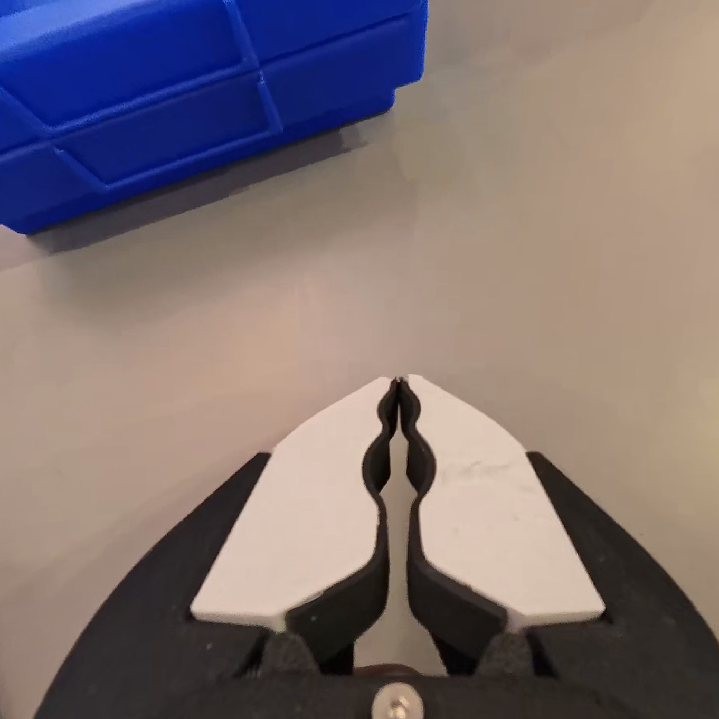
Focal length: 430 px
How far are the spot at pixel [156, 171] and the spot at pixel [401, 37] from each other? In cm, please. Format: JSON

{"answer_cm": 10.8}

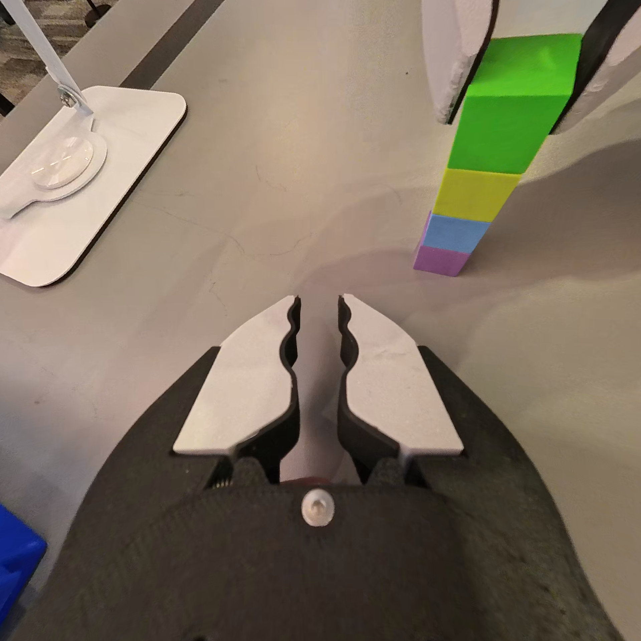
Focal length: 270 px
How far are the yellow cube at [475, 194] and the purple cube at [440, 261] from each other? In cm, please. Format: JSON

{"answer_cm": 5.0}

